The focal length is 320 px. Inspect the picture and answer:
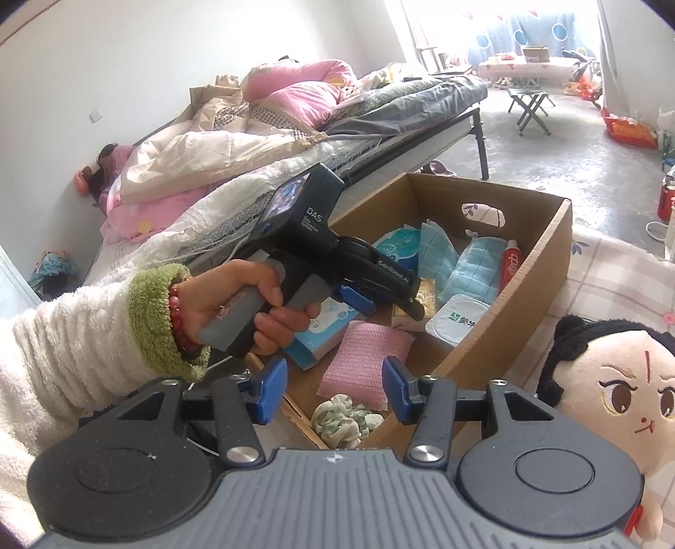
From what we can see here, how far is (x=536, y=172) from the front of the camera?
4.083ft

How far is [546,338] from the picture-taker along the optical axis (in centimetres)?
28.7

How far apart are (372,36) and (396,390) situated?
334.9 centimetres

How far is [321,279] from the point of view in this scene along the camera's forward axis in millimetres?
277

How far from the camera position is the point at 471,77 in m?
1.01

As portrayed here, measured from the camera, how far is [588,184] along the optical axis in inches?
41.07

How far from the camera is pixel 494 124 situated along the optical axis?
1.86 meters

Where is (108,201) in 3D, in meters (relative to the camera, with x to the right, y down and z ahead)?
(-1.017, -0.389, 1.104)

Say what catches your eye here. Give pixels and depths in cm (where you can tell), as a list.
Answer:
- crumpled green-white cloth [344, 417]: 26.1 cm
- box [527, 304]: 25.5 cm
- bed [295, 126]: 88.5 cm
- plush doll [611, 392]

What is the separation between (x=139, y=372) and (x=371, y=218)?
368 millimetres

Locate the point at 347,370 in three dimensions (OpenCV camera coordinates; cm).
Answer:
(1.3, 9.0, 33.6)

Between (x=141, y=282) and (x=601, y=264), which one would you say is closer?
(x=141, y=282)

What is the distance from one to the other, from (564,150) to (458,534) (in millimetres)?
1996

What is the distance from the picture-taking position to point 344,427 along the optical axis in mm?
252

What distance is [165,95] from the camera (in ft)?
6.02

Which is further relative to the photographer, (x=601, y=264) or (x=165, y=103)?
(x=165, y=103)

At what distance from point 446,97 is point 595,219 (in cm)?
74.0

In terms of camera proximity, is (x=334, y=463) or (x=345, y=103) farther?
(x=345, y=103)
